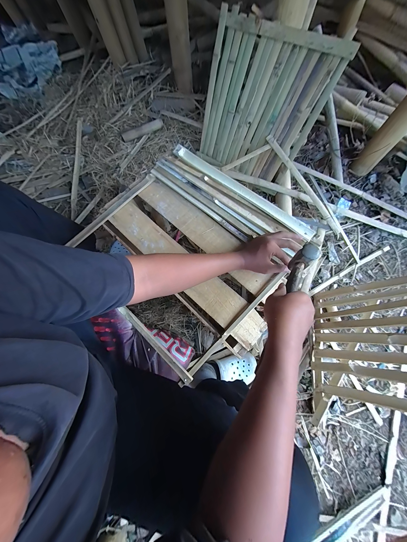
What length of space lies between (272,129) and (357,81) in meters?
0.837

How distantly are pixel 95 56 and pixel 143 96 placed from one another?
0.576 meters

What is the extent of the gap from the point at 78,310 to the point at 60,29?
204.8cm

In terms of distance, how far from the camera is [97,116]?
3.403 ft

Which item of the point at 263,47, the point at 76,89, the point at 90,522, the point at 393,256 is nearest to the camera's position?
the point at 90,522

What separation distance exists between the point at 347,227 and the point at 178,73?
3.979 ft

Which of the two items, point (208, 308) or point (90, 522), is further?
point (208, 308)

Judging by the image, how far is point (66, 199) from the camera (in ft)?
3.106

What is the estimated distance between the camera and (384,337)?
1.702ft

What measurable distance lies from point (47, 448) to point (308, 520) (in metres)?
0.356

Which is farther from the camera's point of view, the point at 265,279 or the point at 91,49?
the point at 91,49

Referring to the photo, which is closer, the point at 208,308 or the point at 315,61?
the point at 208,308

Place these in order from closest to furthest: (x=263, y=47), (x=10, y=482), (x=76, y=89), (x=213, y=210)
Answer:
(x=10, y=482) → (x=213, y=210) → (x=263, y=47) → (x=76, y=89)

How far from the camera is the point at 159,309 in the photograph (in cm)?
76.3

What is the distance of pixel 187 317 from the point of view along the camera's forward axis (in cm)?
78.8

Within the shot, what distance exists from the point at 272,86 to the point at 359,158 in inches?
21.94

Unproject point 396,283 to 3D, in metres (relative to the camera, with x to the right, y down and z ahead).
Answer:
(0.602, 0.040, 0.556)

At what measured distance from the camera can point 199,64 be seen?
1.092 m

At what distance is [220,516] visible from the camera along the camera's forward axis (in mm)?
197

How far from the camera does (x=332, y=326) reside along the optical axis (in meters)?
0.689

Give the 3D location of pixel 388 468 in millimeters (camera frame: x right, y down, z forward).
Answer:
(671, 716, 646)

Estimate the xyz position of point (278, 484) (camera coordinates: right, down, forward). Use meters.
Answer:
(0.083, 0.235, 0.196)

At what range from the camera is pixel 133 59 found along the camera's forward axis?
3.888 feet
